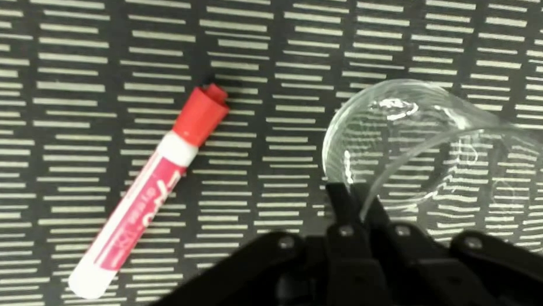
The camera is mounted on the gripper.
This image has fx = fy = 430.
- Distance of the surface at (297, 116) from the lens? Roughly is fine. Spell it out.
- nine inches
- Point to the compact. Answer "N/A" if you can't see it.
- N/A
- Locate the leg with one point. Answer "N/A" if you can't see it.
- N/A
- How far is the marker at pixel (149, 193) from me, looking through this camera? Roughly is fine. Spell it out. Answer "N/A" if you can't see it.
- eight inches
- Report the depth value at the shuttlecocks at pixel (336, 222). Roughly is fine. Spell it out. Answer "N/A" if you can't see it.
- N/A
